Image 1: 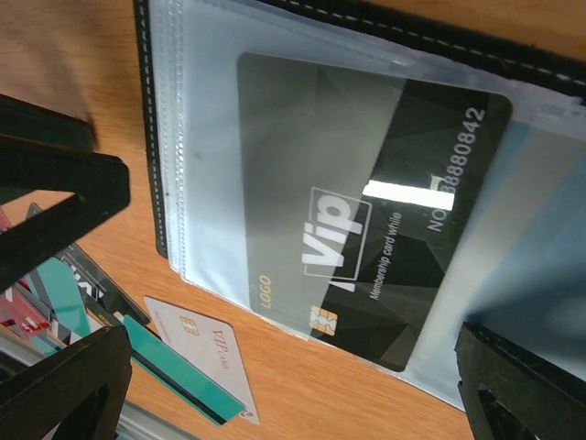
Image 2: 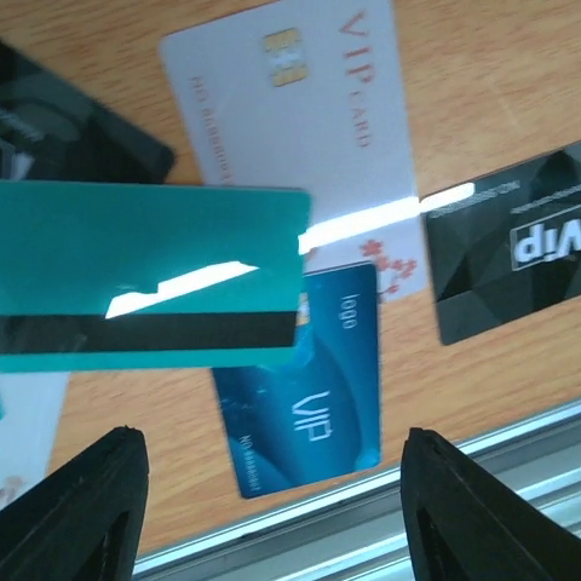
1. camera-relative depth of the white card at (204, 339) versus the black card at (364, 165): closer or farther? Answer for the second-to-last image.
Farther.
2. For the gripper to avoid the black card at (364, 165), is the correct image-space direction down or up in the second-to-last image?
Down.
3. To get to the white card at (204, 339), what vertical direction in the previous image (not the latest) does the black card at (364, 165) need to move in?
Down.
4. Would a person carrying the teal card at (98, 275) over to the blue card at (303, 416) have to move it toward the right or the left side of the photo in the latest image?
Right.
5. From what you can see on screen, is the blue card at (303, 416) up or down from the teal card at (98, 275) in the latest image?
Down.
